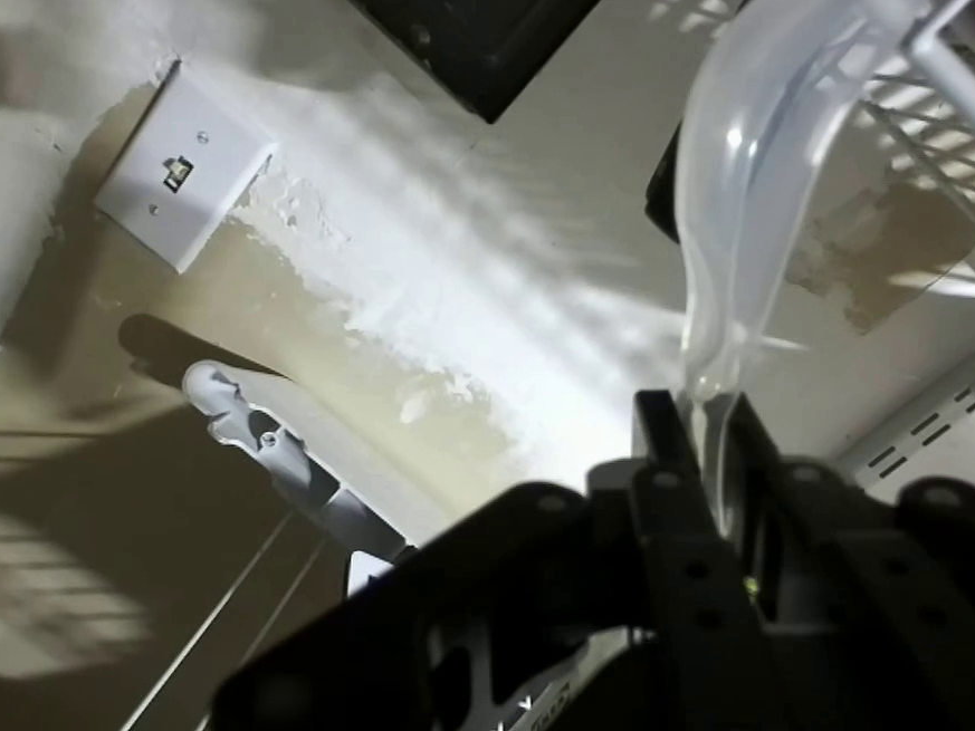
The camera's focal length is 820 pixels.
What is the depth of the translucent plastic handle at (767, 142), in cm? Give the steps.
Physical size ~ 2.7 cm
Edge pixels: (688, 102), (818, 168)
Size in the image = sqrt((818 - 688)**2 + (168 - 102)**2) = 146 px
Distance = focal length * physical size / size in the image = 820 * 2.7 / 146 = 15.2 cm
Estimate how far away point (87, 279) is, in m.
0.53
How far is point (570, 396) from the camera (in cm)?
52.8
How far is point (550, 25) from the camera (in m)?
0.45
